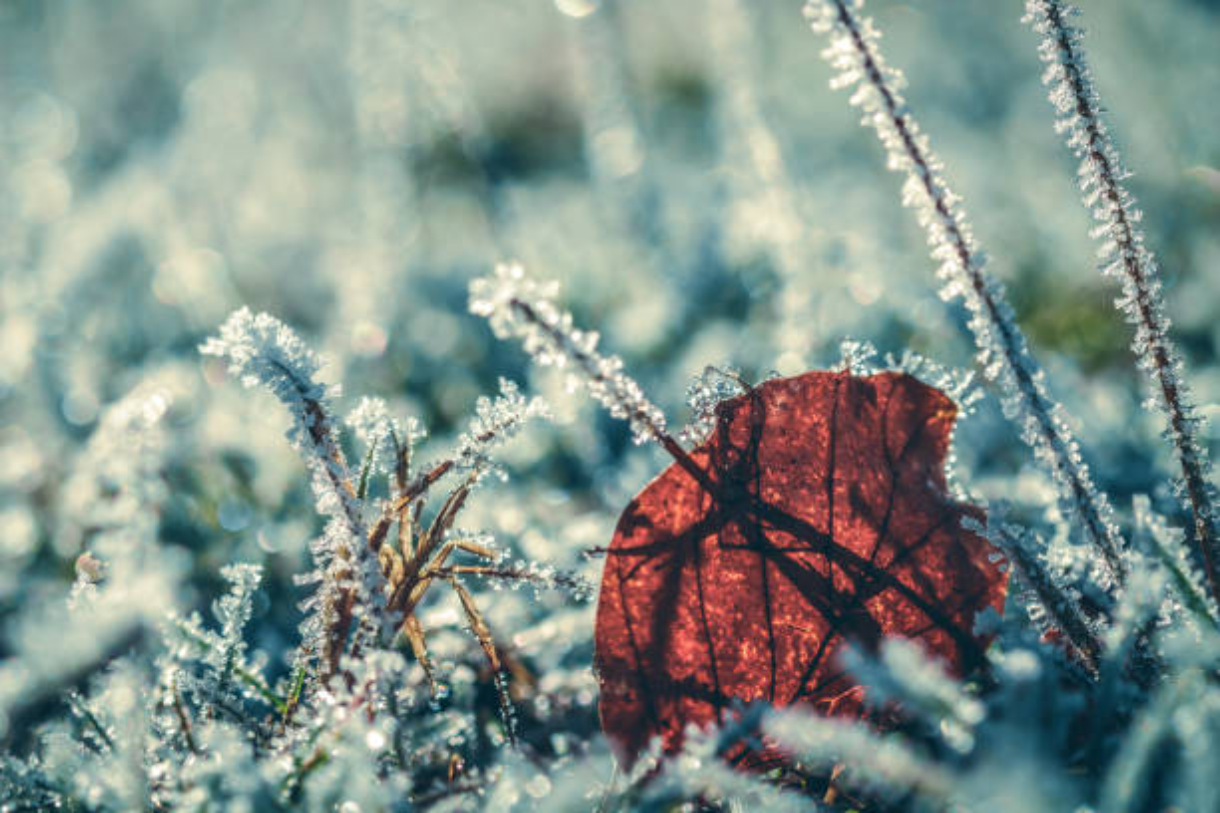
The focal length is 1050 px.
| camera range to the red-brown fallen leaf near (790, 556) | 126 mm |
